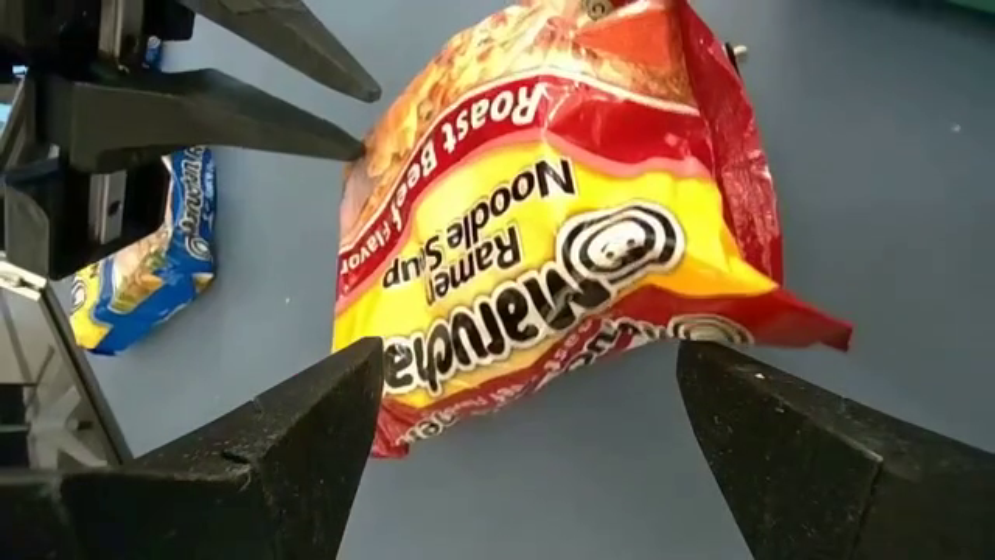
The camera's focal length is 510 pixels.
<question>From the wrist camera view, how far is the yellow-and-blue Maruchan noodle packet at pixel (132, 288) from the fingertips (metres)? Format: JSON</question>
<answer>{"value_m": 0.232}</answer>
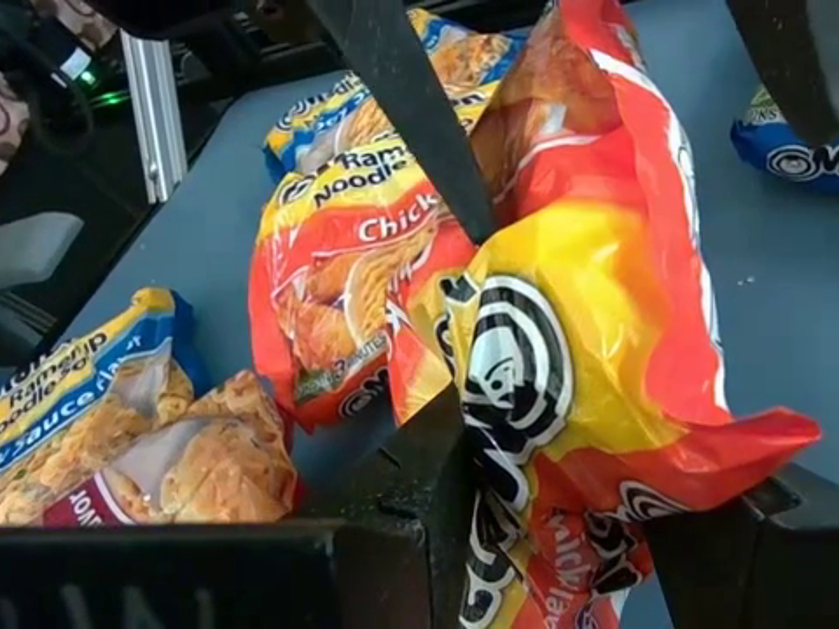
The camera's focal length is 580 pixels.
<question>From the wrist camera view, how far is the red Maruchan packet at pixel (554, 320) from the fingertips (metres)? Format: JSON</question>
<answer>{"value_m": 0.040}</answer>
